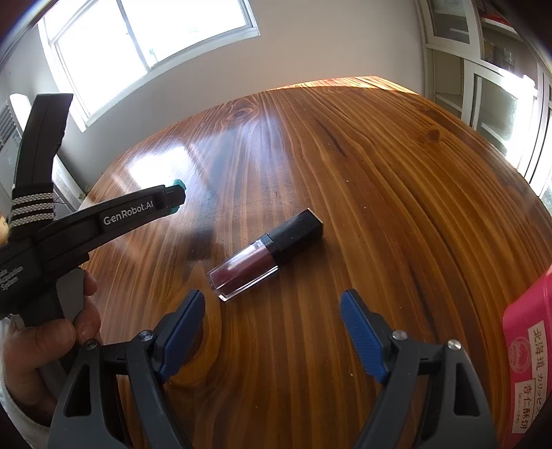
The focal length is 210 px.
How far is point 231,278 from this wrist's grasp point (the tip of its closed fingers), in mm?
33

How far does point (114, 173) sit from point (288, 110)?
0.517m

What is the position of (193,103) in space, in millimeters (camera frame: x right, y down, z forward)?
(-441, -735, 954)

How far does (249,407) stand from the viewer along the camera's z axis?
0.099 meters

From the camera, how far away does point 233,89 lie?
0.926m

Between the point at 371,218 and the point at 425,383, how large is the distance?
0.439 feet

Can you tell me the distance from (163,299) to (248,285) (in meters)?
0.082

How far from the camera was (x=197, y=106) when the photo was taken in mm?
969

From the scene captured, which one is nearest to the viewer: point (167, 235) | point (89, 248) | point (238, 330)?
point (89, 248)

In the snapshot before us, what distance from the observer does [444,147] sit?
196mm

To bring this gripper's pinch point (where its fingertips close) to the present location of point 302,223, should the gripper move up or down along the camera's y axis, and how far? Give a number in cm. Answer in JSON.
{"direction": "up", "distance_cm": 4.5}

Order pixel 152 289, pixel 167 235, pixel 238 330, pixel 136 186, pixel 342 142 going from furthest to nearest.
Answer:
pixel 136 186, pixel 342 142, pixel 167 235, pixel 152 289, pixel 238 330

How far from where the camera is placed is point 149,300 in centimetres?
16.8

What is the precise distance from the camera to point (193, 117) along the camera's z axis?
544 millimetres

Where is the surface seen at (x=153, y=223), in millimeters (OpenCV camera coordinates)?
(-151, -16, 240)

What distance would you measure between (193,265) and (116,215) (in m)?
0.104

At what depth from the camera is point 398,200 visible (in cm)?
16.6

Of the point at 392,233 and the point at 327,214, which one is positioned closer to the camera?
the point at 392,233

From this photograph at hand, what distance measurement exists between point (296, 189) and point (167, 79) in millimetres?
1181

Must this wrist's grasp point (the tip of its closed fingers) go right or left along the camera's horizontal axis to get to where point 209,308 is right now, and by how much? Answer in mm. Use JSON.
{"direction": "left", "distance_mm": 48}

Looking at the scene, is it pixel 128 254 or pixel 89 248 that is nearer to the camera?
pixel 89 248

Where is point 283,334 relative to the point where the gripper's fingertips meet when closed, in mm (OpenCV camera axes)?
(6, 26, -4)

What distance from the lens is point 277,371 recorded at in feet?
0.363

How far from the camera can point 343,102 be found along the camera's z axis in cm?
34.2

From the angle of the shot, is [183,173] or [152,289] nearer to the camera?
[152,289]

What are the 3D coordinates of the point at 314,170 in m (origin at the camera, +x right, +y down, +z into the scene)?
(0.045, -0.071, 0.220)

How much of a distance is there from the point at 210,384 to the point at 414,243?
0.178 m
